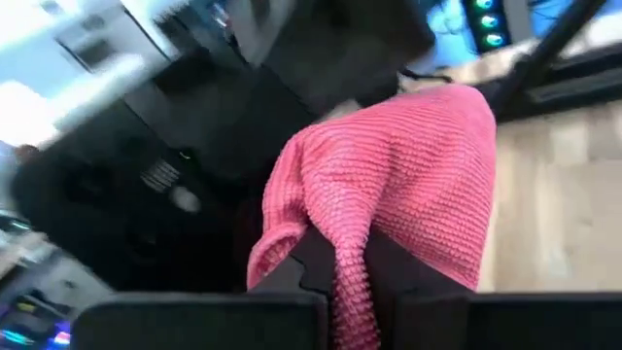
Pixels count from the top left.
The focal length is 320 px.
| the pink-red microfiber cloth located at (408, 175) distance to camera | 4.0 in |
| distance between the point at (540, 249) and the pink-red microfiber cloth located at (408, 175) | 6.1 in |
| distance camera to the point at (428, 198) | 4.0 in |
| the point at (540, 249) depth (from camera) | 7.8 in |
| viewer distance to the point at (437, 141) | 4.1 in |
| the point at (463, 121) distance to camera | 4.4 in |
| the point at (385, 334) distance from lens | 2.5 in |
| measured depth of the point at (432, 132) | 4.2 in |
